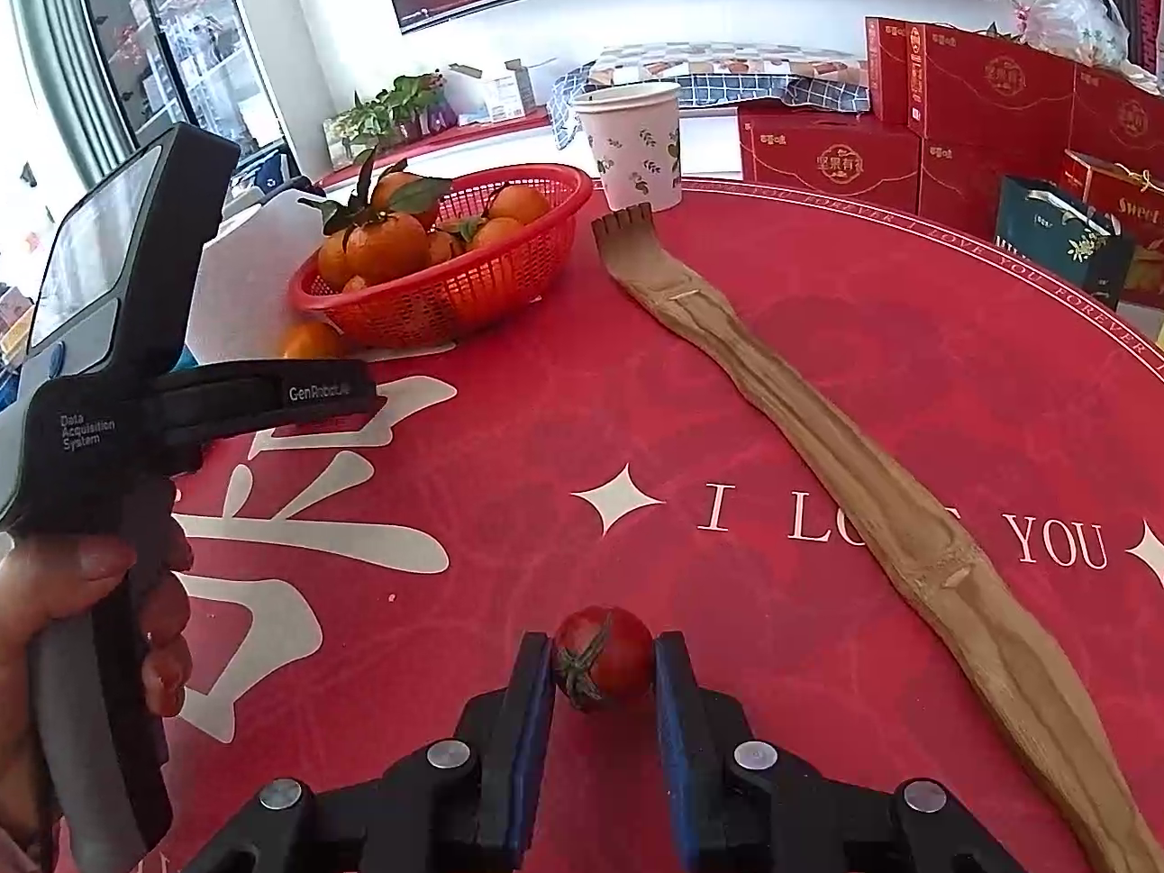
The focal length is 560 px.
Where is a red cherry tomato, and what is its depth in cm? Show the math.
Position in the image: (600, 644)
Edge pixels: (590, 606), (614, 701)
Size in pixels = sqrt((614 - 590)**2 + (701 - 606)**2) = 98 px
True size ~ 2.0 cm
Depth = focal length * true size / size in pixels = 560 * 2.0 / 98 = 11.4 cm
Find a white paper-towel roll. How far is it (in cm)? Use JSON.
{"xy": [240, 314], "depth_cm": 23.0}
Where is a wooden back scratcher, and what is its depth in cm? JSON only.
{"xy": [1026, 680], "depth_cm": 10.3}
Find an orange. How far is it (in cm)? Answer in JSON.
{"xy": [310, 339], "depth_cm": 24.4}
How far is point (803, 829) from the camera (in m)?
0.058
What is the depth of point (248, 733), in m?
0.141
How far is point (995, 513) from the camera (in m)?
0.144
